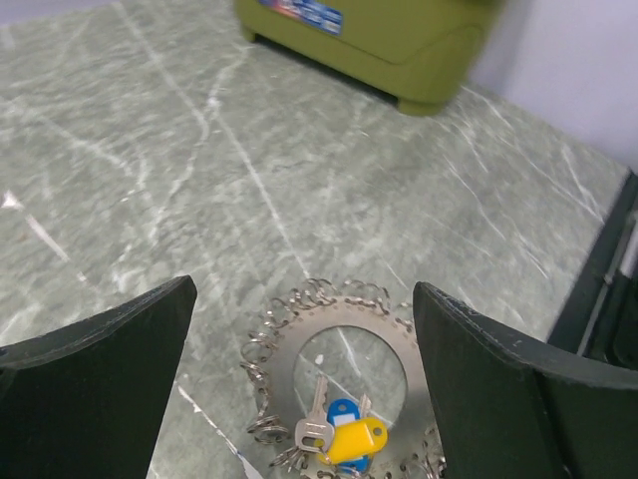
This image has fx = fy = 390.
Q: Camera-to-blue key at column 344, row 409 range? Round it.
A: 27 cm
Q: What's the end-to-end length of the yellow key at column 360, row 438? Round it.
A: 4 cm
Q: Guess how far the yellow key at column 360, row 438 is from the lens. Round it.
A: 25 cm
